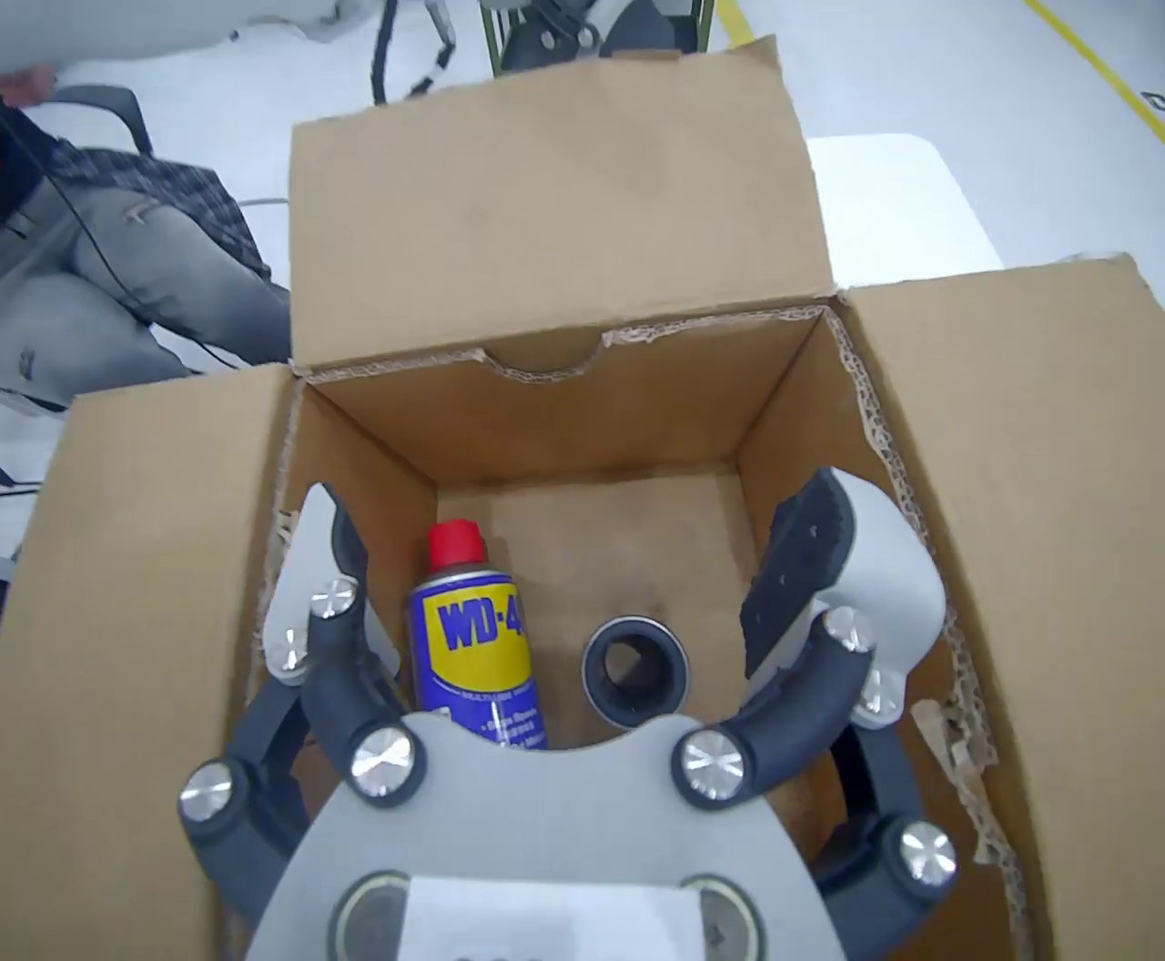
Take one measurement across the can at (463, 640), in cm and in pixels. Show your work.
Actual size ≈ 6.0 cm
Opposite edges: (411, 650), (523, 629)
Apparent size = √((523 - 411)² + (650 - 629)²) = 114 px
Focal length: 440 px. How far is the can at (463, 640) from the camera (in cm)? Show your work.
Depth = focal length · actual size / apparent size = 440 · 6.0 / 114 = 23.2 cm
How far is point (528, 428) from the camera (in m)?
0.24
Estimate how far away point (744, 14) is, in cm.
159.7
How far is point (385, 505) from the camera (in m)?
0.25
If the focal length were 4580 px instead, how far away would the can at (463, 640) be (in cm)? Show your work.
Depth = focal length · actual size / apparent size = 4580 · 6.0 / 114 = 241.1 cm
